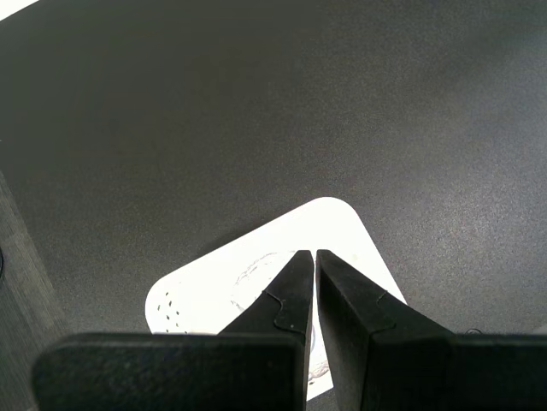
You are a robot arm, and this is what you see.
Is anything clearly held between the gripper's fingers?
No, nothing clearly held
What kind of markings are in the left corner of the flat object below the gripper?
Small dark specks
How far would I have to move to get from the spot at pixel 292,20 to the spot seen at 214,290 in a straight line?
around 11.6 inches
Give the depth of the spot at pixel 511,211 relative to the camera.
around 12.5 inches
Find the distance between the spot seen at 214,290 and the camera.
around 12.5 inches
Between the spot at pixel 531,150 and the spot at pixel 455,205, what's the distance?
around 3.8 inches
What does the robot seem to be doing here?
Possibly reaching toward a flat white object
